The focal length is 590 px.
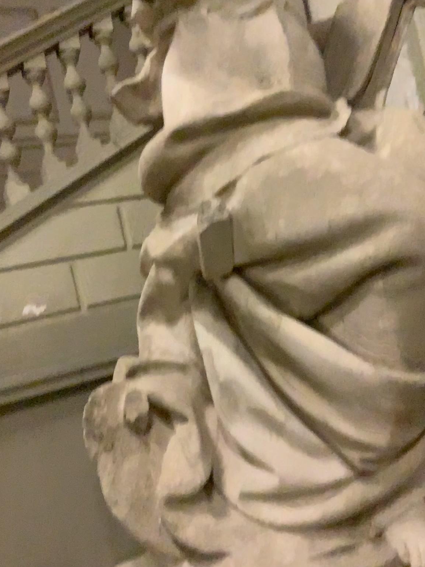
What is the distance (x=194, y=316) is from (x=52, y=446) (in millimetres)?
1293

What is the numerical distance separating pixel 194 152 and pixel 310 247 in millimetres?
483

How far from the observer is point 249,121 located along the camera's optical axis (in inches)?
70.0

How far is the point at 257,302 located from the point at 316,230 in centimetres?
31

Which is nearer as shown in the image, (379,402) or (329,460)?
(379,402)

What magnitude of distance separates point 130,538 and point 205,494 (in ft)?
3.29

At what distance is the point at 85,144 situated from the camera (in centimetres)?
347

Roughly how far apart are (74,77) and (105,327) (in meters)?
1.58

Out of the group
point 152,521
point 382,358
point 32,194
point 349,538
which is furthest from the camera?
point 32,194

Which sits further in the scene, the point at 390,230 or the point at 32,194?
the point at 32,194

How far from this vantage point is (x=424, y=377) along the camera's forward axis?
1.65 meters

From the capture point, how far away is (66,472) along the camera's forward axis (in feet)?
9.70

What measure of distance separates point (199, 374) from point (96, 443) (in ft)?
1.34

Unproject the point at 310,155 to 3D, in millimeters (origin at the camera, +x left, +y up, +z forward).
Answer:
(-280, 366, 1675)

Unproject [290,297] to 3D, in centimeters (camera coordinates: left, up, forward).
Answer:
(-23, -4, 171)

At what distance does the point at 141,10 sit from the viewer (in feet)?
6.79

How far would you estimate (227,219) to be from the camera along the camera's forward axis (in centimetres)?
170

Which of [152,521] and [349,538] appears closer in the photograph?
[349,538]

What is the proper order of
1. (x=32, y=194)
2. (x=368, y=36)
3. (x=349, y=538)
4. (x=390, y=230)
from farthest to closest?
(x=32, y=194) > (x=368, y=36) > (x=349, y=538) > (x=390, y=230)

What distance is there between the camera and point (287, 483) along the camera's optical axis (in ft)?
6.14

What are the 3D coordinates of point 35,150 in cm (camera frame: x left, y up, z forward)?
(102, 77, 340)

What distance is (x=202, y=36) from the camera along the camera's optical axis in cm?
197

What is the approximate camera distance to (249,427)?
189 cm
